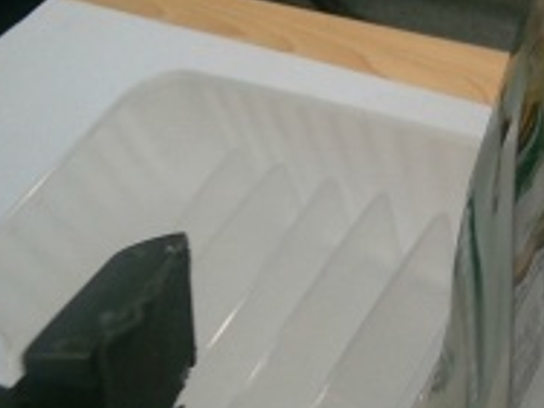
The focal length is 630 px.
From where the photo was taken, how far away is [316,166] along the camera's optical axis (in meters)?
0.26

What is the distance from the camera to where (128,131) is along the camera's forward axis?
0.28 meters

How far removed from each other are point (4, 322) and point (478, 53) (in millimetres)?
304

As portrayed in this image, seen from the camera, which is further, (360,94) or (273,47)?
(273,47)

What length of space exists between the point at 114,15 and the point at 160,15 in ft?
0.12

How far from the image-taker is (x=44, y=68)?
50.5 cm

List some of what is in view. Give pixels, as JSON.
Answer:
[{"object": "upright pouch", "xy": [522, 253]}, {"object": "clear tray", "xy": [163, 183]}, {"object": "clear bin", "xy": [206, 227]}]

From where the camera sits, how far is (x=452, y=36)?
54.29 inches

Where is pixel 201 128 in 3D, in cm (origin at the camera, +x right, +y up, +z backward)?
(-3.1, 3.4, -29.1)

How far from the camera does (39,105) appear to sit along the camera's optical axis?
47.5cm

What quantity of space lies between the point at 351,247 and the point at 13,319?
0.14 m

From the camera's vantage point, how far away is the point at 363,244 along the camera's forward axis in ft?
0.83

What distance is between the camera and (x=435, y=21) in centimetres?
142.8

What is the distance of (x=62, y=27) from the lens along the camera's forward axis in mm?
535

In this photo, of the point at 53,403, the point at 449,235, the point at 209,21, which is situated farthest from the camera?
the point at 209,21

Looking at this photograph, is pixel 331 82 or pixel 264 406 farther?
pixel 331 82

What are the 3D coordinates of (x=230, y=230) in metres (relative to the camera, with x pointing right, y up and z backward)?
(-0.017, -0.011, -0.269)

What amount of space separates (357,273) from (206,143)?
0.313ft
